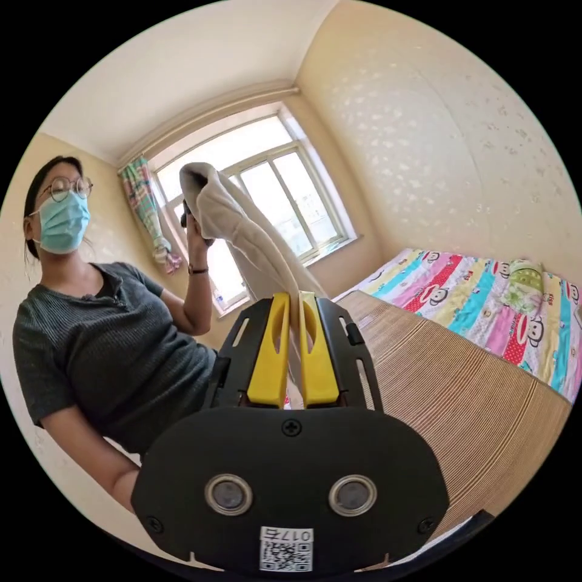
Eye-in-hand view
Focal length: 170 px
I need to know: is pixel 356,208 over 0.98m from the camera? yep
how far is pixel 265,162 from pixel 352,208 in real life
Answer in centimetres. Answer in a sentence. Measured point to point, pixel 352,208 and pixel 265,162 are 117.3cm apart.
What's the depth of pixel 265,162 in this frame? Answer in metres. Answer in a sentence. Pixel 265,162 has a depth from the camera of 1.620m.
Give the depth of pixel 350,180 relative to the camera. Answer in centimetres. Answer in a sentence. The distance between the lens and pixel 350,180 is 163.6cm.
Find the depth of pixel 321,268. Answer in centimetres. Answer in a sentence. The camera is separated from pixel 321,268 by 187.5cm.
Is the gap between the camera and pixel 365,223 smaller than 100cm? nope
